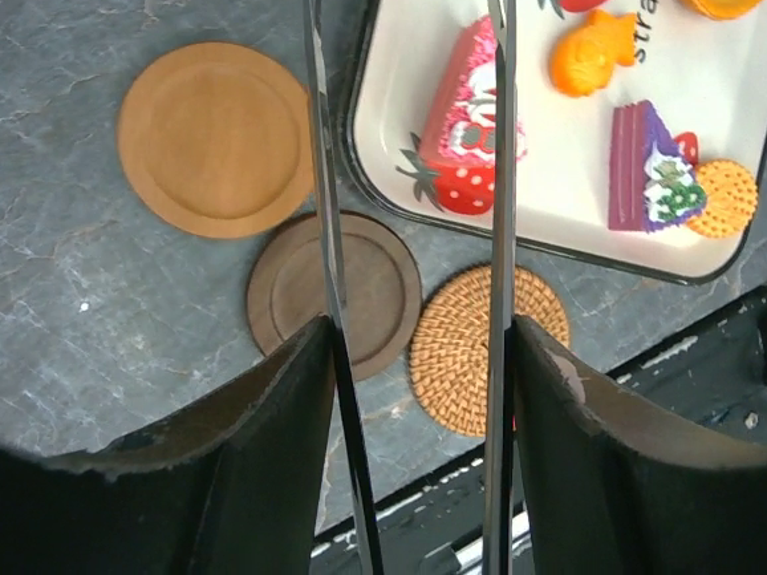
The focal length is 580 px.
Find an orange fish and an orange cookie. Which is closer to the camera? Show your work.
Orange fish: at (593, 51), depth ≈ 30.5 cm
Orange cookie: at (726, 197), depth ≈ 34.7 cm
Depths: 30.5 < 34.7
Answer: orange fish
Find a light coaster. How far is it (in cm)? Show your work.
Position in the image: (212, 137)
Edge pixels: (207, 41), (221, 237)
Size in pixels = √((221 - 207)² + (237 - 41)²) = 196 px
Real size ≈ 8.8 cm
Distance = focal length × real size / size in pixels = 580 × 8.8 / 196 = 26.0 cm
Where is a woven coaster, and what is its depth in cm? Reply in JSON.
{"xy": [454, 349], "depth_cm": 31.5}
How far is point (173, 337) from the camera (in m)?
0.271
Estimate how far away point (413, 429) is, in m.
0.318
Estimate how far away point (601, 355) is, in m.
0.355
